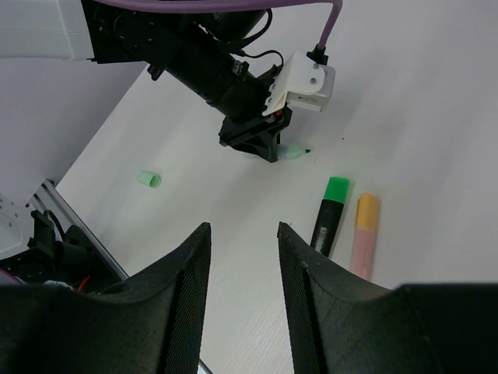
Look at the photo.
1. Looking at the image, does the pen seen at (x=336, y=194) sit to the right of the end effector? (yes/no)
Yes.
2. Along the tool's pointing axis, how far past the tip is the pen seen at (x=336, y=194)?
15.3 centimeters.
